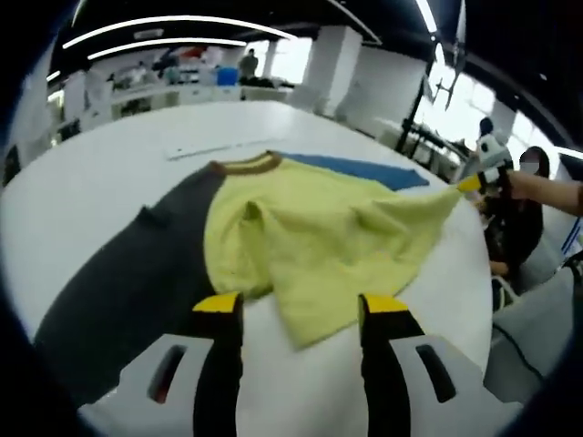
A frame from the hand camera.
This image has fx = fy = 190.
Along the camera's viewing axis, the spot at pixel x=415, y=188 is 424 millimetres out.
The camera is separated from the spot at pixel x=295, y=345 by 118 millimetres.
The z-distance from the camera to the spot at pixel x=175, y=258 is 147 millimetres.
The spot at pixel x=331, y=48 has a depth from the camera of 3012 millimetres.
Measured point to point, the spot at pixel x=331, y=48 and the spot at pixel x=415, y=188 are 4380 millimetres apart.
